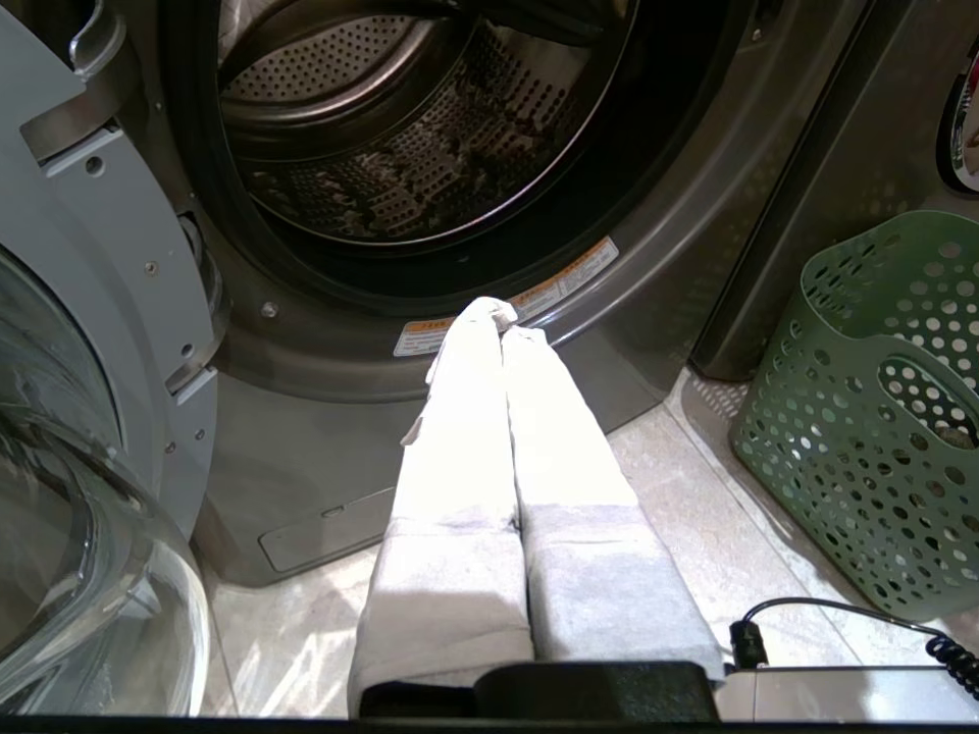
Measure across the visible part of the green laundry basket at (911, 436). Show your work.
True size ~ 47.8 cm
Opposite edges: (911, 213), (911, 618)
Size in the image = 618 - 213 = 405 px
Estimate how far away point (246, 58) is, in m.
0.907
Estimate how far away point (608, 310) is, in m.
0.713
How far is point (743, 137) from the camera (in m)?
0.631
